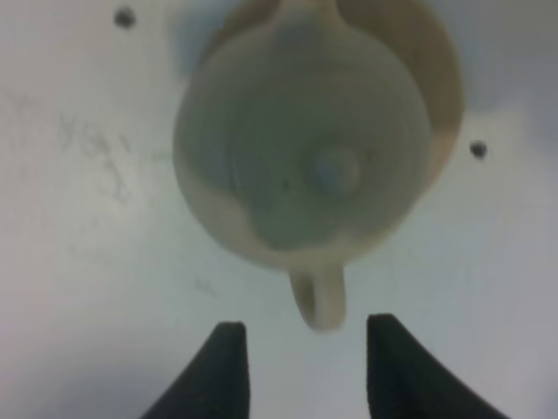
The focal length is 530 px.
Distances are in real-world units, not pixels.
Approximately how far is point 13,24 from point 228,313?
149mm

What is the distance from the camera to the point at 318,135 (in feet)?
0.529

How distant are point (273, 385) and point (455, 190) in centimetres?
13.1

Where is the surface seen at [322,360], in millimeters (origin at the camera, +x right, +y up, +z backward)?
(21, -75, -267)

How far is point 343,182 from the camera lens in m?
0.164

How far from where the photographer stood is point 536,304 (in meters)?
0.270

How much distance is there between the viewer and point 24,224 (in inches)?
8.94

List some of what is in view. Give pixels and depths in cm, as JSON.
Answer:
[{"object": "loop handle", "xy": [320, 296], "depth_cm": 18.7}, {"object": "teapot", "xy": [305, 147], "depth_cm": 16.2}]

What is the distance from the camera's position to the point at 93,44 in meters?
0.205

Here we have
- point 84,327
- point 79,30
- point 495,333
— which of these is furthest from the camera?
point 84,327

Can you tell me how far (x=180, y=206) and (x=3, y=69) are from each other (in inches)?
3.36

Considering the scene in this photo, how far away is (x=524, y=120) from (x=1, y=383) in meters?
0.269

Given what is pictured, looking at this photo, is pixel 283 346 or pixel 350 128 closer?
pixel 350 128

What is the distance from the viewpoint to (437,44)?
0.214 m

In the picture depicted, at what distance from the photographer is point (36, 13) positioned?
200mm

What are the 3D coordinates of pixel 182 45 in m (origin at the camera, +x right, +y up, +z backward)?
(-0.038, 0.064, -0.209)

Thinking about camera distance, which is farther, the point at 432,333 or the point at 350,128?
the point at 432,333

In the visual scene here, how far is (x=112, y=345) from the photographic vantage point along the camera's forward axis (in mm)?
106
